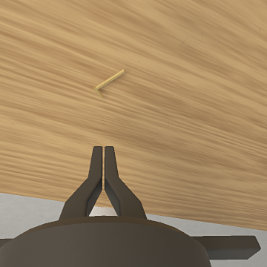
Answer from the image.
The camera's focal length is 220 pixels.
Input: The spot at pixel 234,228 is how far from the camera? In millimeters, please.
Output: Roughly 2225 mm.
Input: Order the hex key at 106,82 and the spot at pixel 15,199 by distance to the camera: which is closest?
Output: I'd say the hex key at 106,82.
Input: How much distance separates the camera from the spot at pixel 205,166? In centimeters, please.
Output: 33.6 cm from the camera.
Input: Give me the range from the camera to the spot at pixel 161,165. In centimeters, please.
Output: About 31.9 cm from the camera.
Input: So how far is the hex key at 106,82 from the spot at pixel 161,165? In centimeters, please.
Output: About 15.9 cm, straight-line.
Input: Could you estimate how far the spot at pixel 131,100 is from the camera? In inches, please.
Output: Roughly 9.2 in from the viewpoint.
